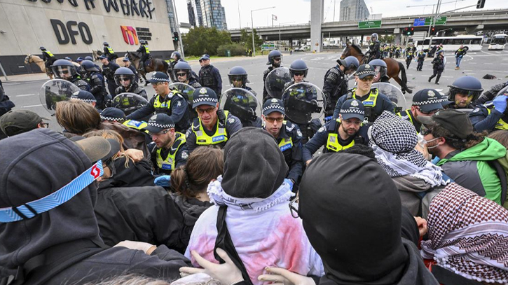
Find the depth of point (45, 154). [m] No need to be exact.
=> ~1.00 meters
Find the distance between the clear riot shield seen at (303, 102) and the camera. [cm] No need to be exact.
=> ~329 centimeters
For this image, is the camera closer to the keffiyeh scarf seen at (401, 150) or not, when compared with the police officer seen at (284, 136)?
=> yes
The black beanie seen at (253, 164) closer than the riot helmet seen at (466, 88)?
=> yes
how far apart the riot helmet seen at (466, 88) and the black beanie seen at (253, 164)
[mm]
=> ~2702 millimeters
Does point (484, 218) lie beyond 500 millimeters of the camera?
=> yes
